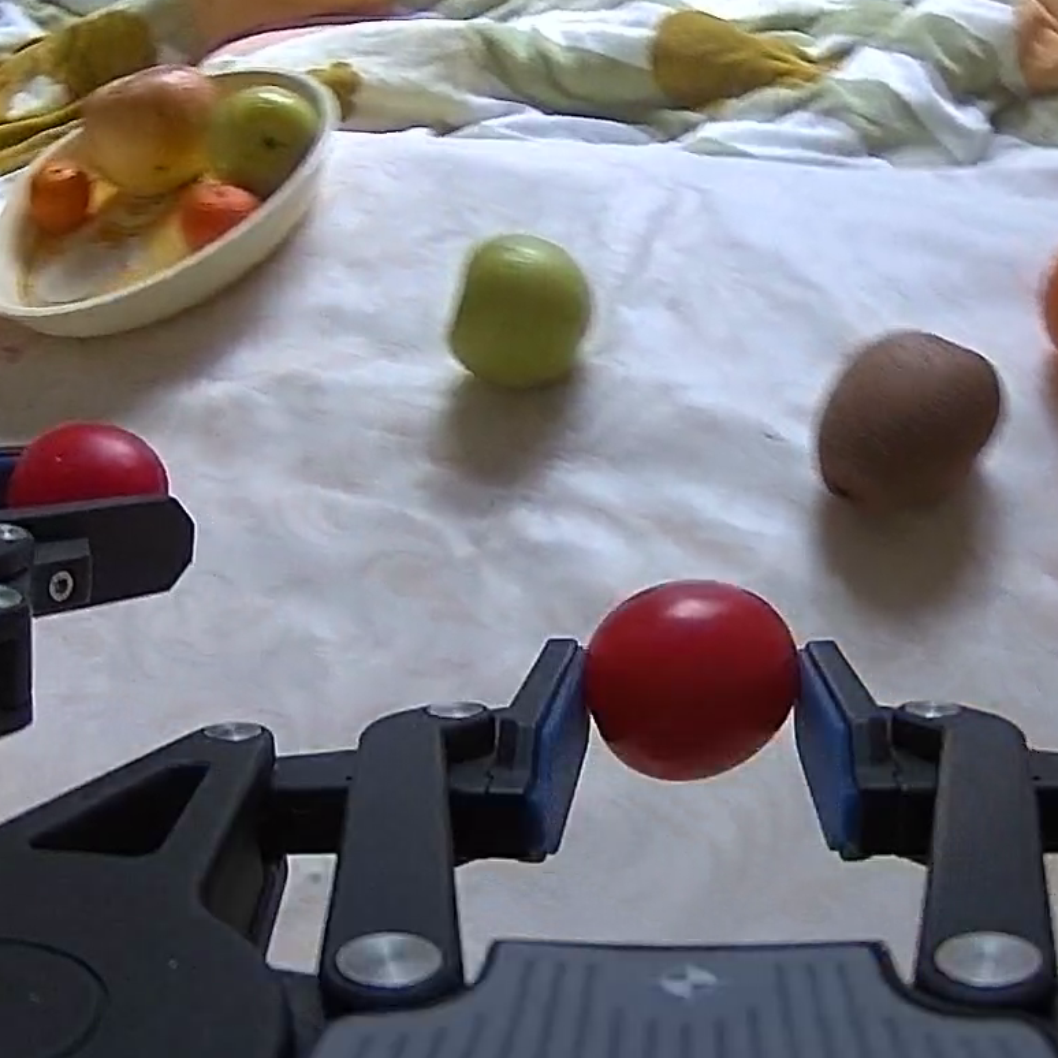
Question: Suppose the green fruit at (264, 129) gets towed away from the larger red fruit at (689, 678). Which side of the green fruit at (264, 129) is at the back, left or right?
A) left B) right
Answer: B) right

Question: If the green fruit at (264, 129) slid sideways at a constant speed, which way, right or left, would get it out of the photo sooner?
A) left B) right
Answer: A) left

Question: To line the larger red fruit at (689, 678) up horizontally with the green apple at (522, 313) in the image, which way should it not slide, left or right?
A) left B) right
Answer: B) right

